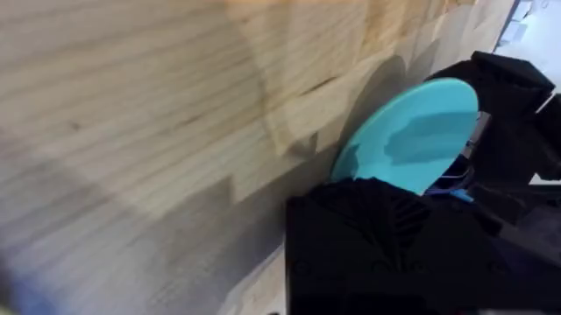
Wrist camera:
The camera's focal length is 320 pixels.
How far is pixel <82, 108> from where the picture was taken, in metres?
about 0.064 metres
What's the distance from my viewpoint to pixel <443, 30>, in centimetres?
about 27.4 centimetres
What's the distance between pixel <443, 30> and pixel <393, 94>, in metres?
about 0.095 metres
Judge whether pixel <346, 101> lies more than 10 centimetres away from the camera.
yep
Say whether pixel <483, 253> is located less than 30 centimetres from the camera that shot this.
yep
